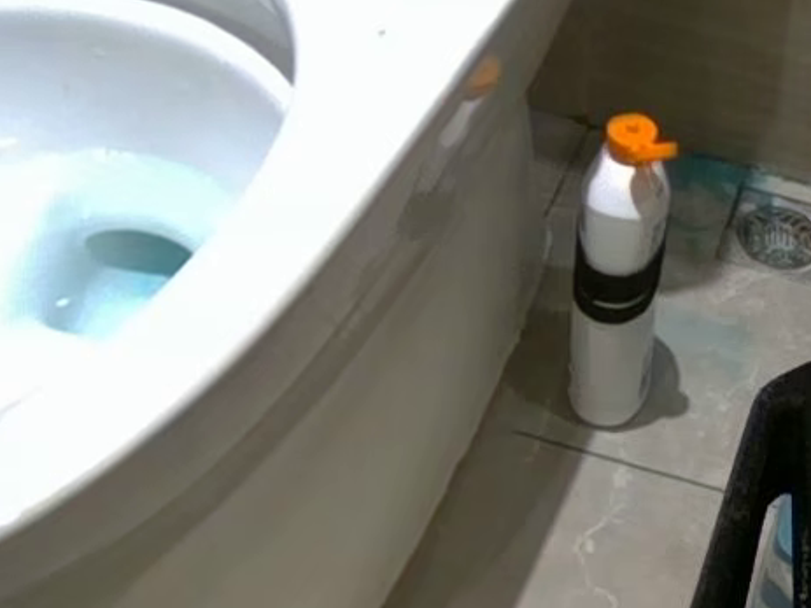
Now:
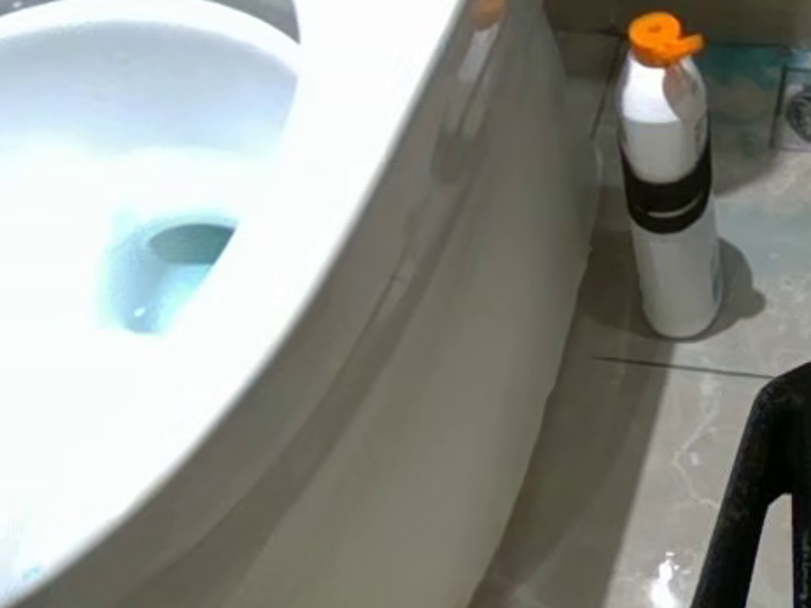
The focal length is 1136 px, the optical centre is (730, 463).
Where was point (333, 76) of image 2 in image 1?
[326, 115]
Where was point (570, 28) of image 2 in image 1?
[543, 110]
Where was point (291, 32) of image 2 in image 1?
[284, 67]
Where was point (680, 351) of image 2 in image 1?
[598, 439]
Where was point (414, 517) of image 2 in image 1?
[305, 562]
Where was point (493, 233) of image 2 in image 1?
[438, 293]
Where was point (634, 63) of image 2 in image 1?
[607, 158]
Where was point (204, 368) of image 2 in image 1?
[139, 380]
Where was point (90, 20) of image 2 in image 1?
[75, 12]
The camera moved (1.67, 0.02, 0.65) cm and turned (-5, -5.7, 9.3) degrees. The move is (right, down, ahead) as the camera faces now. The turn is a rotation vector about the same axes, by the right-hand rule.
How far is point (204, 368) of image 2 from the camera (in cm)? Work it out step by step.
In image 1: (139, 380)
Lens distortion: small
Without the rotation = (139, 380) rotated by (5, 5.7, -9.3) degrees = (259, 370)
Parallax in x = 259 - 204 = 55 px
Pixels from centre = 259 - 730 = -471 px
Depth = (focal length * move right - pixels from centre * move ahead) / parallax = (1136 * 1.67 - (-471) * 0.65) / 55 = (1897.12 - (-306.15)) / 55 = 2203.27 / 55 = 40.1 cm
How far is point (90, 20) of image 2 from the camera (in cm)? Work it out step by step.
In image 1: (75, 12)
Lens distortion: too large to triangulate
Depth by eye: about 58.1 cm
